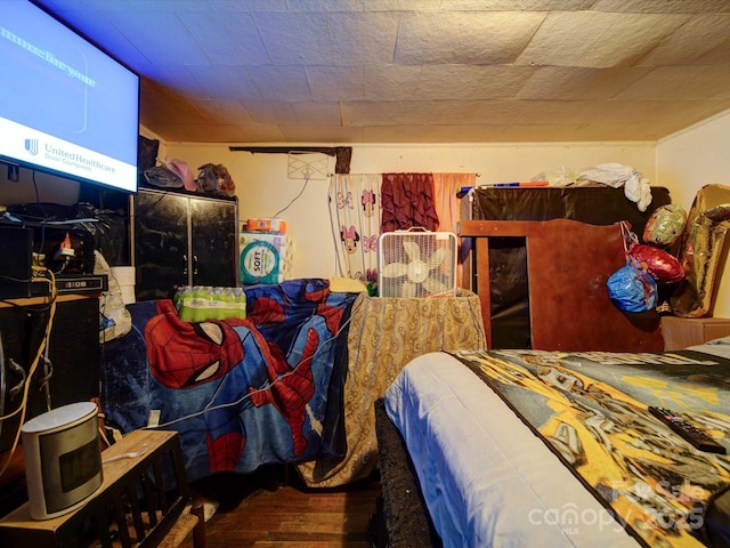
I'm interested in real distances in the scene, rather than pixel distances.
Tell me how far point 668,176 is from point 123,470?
4.25 m

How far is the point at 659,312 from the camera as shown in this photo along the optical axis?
210 cm

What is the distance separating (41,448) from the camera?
0.77 metres

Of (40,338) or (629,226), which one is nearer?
(40,338)

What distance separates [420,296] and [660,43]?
6.21ft

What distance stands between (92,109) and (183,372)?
1.42m

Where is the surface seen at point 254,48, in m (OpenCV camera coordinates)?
(-0.59, -1.20, 1.49)

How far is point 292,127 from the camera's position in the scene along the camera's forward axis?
239 cm

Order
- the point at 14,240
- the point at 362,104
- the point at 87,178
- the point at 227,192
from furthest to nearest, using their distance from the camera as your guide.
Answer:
1. the point at 227,192
2. the point at 362,104
3. the point at 87,178
4. the point at 14,240

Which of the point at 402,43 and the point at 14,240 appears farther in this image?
the point at 402,43

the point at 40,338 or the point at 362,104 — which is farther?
the point at 362,104

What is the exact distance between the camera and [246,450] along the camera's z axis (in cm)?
158

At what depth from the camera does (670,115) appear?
2.21 m

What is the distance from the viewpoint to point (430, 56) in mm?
1536

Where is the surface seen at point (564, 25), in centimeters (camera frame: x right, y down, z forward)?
(96, -120, 135)

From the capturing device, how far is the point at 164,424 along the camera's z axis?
144 cm

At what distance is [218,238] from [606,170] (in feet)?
10.3

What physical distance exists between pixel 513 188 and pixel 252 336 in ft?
7.23

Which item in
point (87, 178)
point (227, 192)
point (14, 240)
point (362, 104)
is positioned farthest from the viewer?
point (227, 192)

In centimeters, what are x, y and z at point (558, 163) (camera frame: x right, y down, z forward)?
(189, -108, 273)

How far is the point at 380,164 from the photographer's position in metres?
2.74

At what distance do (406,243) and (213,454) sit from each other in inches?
70.2

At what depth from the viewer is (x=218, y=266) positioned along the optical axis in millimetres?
2170
